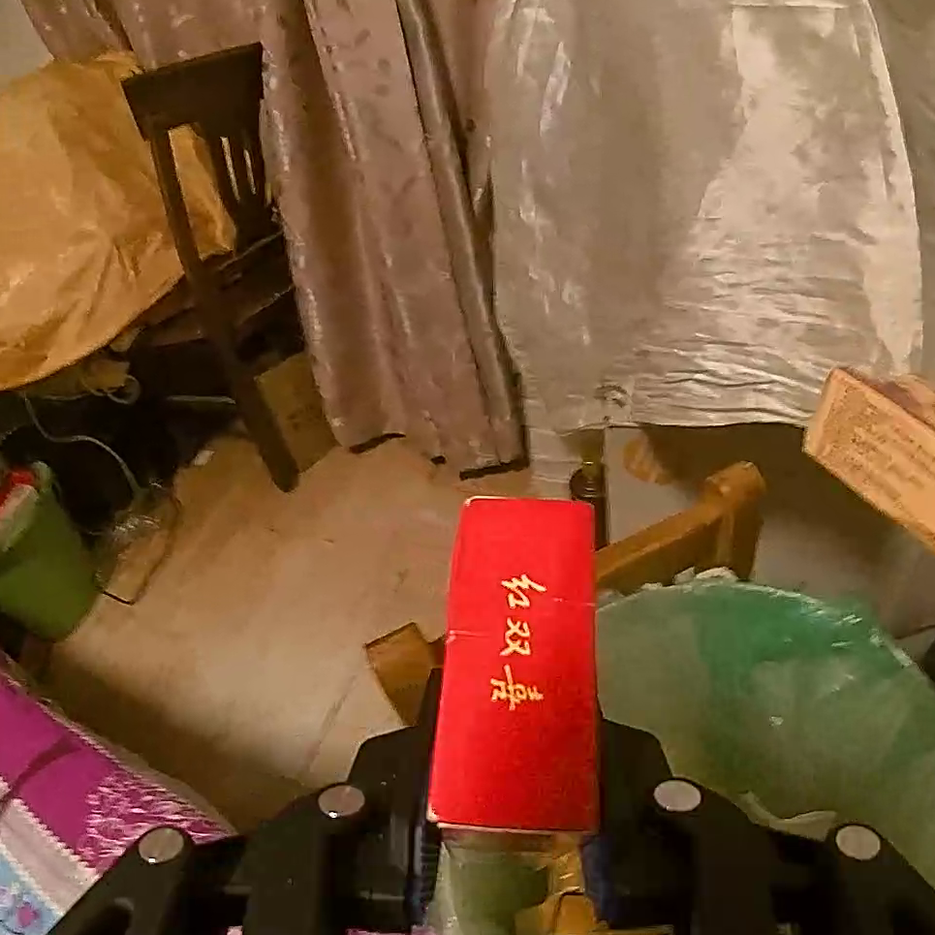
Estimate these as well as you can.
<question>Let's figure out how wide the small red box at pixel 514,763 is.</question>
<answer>about 22 millimetres</answer>
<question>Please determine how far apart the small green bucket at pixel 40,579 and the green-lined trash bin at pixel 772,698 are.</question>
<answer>about 1336 millimetres</answer>
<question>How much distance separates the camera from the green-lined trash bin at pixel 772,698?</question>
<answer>about 317 millimetres</answer>
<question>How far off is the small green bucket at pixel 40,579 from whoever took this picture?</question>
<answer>about 976 millimetres</answer>
